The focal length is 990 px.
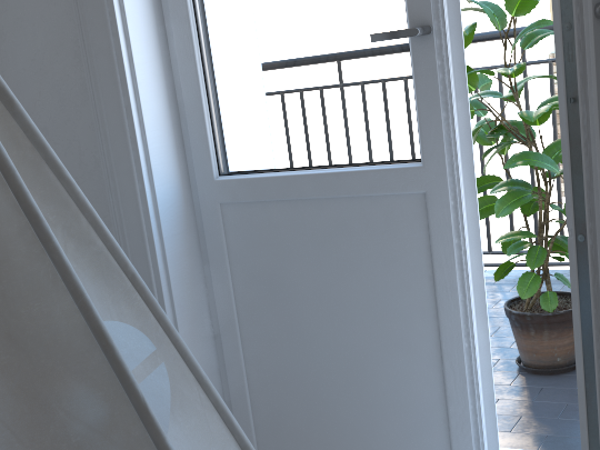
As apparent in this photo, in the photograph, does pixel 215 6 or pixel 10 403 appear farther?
pixel 215 6

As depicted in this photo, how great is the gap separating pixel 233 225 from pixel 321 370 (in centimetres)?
39

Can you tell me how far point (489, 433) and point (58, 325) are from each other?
106 centimetres

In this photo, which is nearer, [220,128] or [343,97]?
[343,97]

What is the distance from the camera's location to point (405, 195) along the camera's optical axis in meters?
2.05

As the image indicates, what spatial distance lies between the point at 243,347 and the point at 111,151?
556mm

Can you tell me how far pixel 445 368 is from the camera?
2.09m

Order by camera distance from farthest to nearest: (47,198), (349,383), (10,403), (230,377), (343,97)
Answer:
(230,377) > (349,383) > (343,97) > (47,198) > (10,403)

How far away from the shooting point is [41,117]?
7.52 ft

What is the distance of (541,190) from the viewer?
3.19m

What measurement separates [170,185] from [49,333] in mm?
800

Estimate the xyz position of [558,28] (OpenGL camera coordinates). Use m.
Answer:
(0.33, 0.25, -1.32)

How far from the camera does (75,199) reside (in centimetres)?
163

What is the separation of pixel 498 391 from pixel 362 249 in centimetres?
99

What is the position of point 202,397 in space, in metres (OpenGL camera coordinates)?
(-0.17, -0.31, -1.75)

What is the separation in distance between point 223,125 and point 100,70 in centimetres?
30

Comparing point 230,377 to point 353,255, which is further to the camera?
point 230,377

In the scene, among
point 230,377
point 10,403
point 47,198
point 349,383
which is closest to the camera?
point 10,403

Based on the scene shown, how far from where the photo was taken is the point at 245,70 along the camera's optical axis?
85.4 inches

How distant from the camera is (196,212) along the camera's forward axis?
7.56 ft

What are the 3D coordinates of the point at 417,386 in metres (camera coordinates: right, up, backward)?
(0.25, -0.35, -2.14)

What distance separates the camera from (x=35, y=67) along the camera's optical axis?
7.44 ft

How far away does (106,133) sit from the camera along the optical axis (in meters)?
2.17
